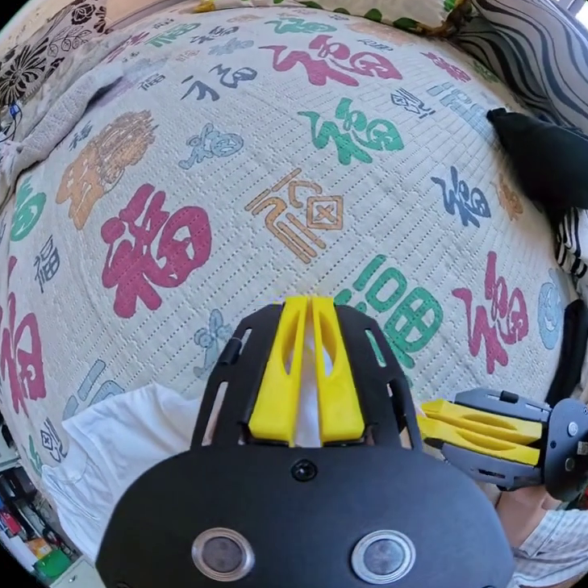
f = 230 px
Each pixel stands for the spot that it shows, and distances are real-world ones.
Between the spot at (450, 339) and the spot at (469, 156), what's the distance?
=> About 0.230 meters apart.
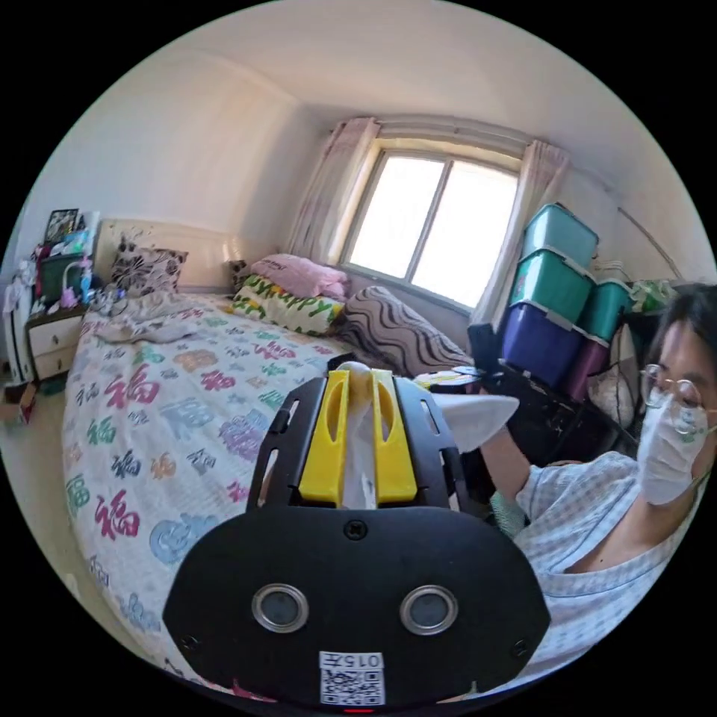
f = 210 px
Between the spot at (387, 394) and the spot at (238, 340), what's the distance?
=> About 1.031 meters apart.
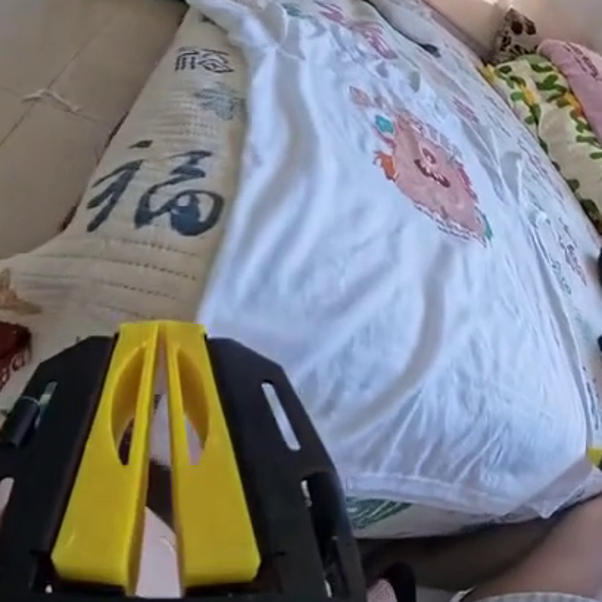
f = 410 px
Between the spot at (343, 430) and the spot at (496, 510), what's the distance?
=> About 0.261 meters apart.
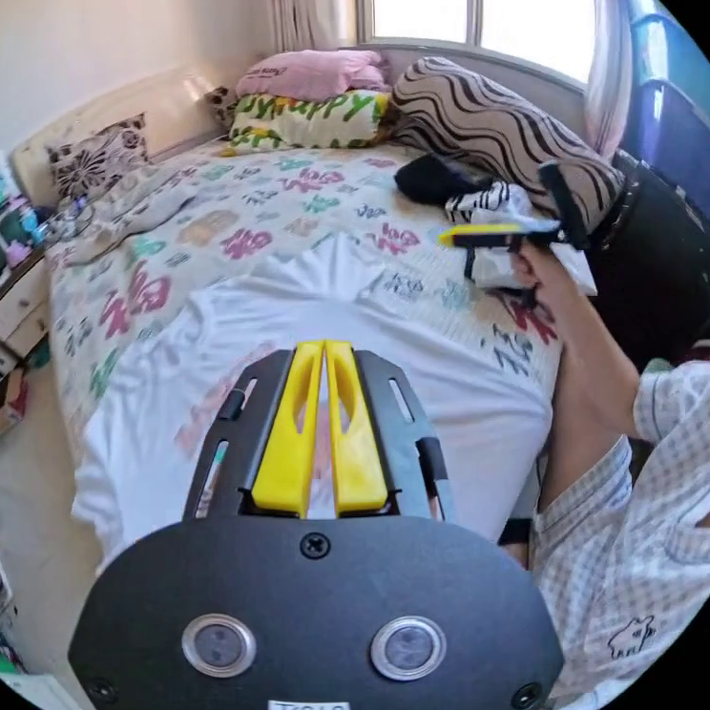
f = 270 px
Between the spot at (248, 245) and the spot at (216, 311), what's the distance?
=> About 0.208 meters apart.
